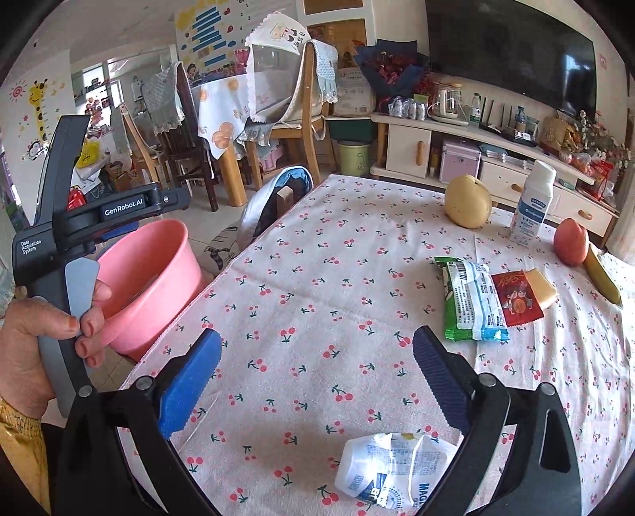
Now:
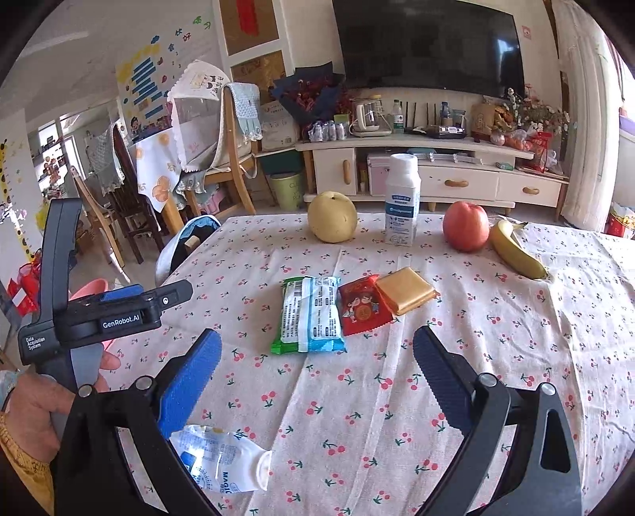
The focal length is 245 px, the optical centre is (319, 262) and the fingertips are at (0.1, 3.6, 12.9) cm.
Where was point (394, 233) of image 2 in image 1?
[520, 233]
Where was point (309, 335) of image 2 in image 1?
[484, 322]
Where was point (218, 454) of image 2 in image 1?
[412, 465]
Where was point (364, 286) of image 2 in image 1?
[520, 281]
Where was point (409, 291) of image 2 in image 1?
[543, 292]
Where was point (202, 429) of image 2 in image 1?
[388, 438]
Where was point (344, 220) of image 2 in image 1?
[486, 209]
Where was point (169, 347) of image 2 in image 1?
[295, 322]
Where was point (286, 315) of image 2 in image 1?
[459, 299]
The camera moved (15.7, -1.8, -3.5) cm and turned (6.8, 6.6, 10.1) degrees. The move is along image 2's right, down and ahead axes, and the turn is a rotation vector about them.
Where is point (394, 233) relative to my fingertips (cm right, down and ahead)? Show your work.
Match in image 1: (520, 233)
Lens distortion: too large to triangulate
Depth ~ 36.0 cm
Right of the camera ~ 11.5 cm
Down from the camera ~ -4.4 cm
From the fingertips = (right, down, depth) - fingertips = (11.5, -4.4, 36.0) - (0.1, 3.6, 12.9) = (11.4, -8.0, 23.1) cm
Would closing now pinch that exact spot? no
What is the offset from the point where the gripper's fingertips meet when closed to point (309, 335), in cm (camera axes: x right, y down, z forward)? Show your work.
Match in image 1: (484, 322)
Lens distortion: too large to triangulate
Depth ~ 23.9 cm
Right of the camera ~ -1.0 cm
Down from the camera ~ 7.3 cm
From the fingertips = (right, down, depth) - fingertips = (-1.0, 7.3, 23.9) - (0.1, 3.6, 12.9) = (-1.1, 3.7, 11.0) cm
Would closing now pinch that exact spot? no
